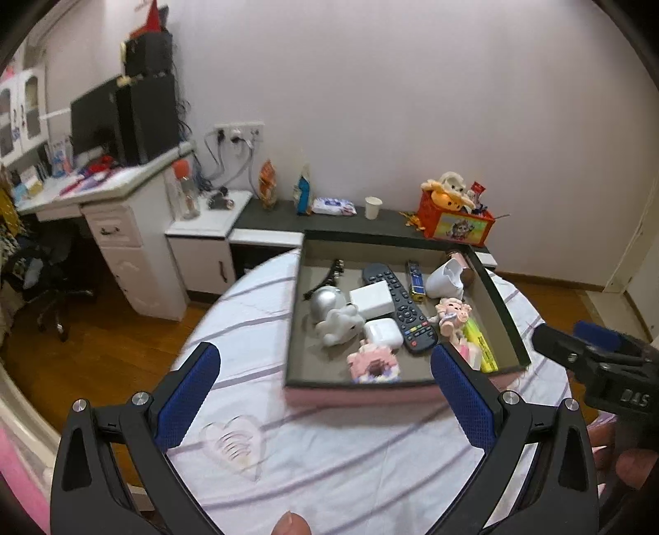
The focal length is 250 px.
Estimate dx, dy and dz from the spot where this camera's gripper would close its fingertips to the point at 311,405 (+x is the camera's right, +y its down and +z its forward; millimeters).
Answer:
(-11, 103, 102)

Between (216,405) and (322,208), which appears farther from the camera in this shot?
(322,208)

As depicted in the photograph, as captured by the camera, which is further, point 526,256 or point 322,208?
point 526,256

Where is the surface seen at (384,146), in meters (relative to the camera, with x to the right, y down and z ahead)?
(0.275, -0.561, 1.025)

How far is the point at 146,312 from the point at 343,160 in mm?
1234

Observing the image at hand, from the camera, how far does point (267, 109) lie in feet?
3.065

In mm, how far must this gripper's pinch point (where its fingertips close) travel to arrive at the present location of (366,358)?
139

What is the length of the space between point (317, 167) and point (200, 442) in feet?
3.724

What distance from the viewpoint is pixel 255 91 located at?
0.875 metres

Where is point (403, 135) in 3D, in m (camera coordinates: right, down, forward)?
(0.361, -0.607, 0.980)

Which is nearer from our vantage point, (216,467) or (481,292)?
(216,467)

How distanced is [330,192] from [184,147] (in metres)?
0.746

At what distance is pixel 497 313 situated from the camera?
0.940 ft

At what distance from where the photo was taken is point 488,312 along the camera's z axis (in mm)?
308

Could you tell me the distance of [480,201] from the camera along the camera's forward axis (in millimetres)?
1145

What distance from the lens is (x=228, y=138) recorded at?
1006mm

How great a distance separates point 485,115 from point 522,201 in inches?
22.29

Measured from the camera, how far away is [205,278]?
3.591 feet

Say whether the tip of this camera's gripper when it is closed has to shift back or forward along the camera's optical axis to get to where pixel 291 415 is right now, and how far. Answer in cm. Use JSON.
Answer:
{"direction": "forward", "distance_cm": 9.3}

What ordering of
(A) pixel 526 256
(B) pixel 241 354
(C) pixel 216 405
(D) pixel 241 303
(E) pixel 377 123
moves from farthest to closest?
(A) pixel 526 256 > (E) pixel 377 123 > (D) pixel 241 303 > (B) pixel 241 354 > (C) pixel 216 405

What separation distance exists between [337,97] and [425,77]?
0.403 metres

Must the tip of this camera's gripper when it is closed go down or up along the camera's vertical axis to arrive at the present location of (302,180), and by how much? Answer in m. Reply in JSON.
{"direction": "up", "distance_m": 0.405}

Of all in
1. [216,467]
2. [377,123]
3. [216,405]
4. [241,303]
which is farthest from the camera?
[377,123]

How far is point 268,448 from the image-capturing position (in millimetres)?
193

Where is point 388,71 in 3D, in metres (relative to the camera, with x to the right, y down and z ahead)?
(0.271, -0.831, 0.793)

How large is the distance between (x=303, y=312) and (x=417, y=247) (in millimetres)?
204

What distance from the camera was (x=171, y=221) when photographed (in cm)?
95.8
